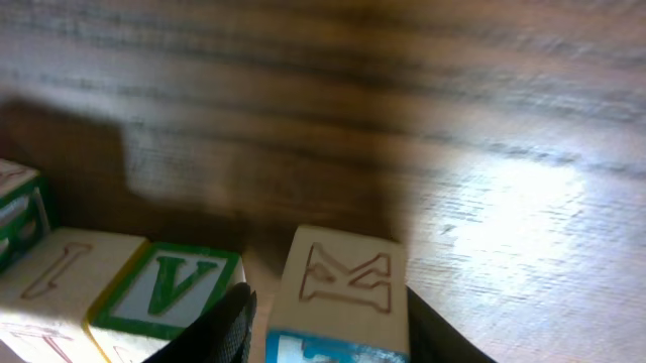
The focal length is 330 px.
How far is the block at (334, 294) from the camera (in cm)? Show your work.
Physical span: about 2.9 cm
Opposite edges: (278, 294), (405, 294)
Span in the image = 405 - 278 = 127 px
Depth = focal length * physical span / span in the image = 330 * 2.9 / 127 = 7.5 cm
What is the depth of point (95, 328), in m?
0.079
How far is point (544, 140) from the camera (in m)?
0.068
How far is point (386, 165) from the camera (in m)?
0.077
